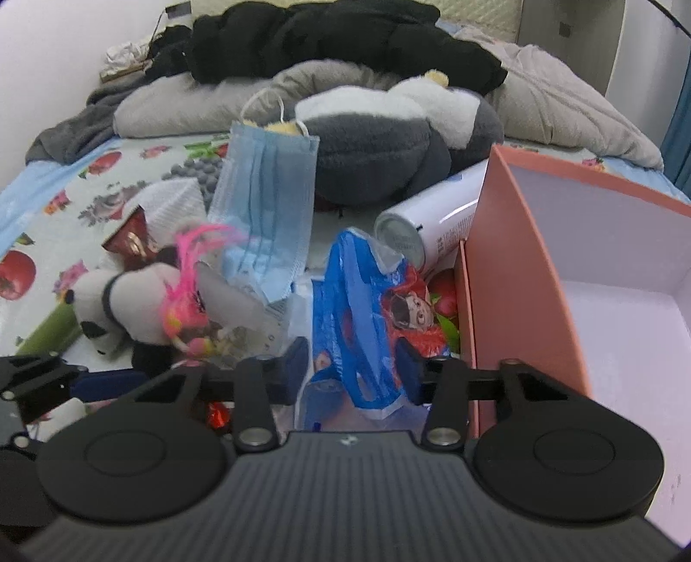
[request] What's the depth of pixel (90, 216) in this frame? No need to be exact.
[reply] 32 centimeters
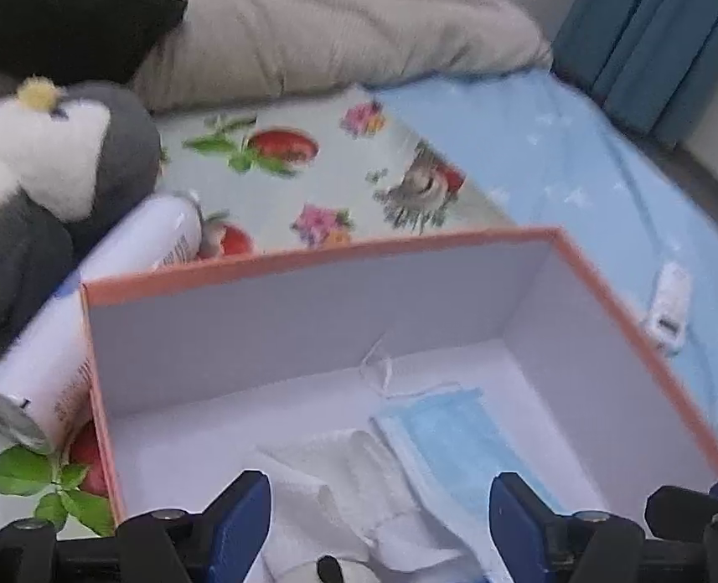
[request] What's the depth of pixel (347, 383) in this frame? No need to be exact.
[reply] 43 centimeters
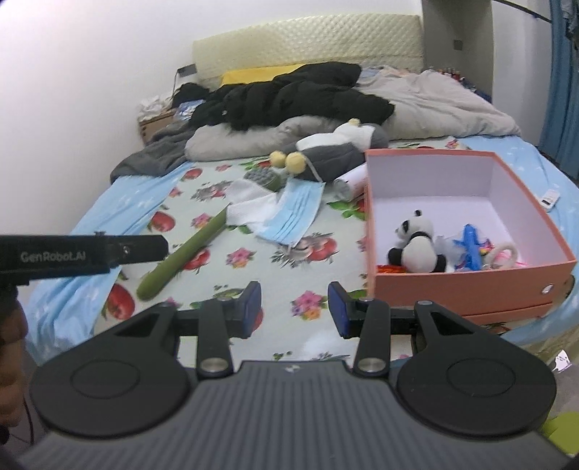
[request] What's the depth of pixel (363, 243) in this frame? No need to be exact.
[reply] 49 centimeters
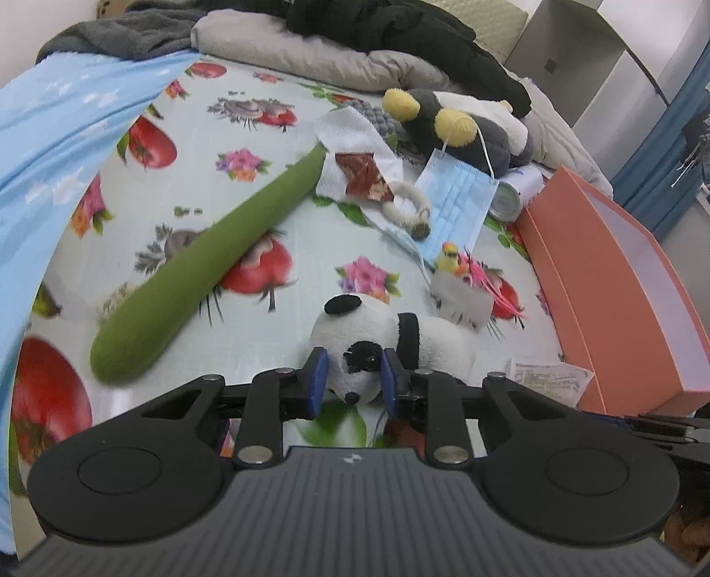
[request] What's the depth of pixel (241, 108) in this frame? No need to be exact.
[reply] 39 centimeters
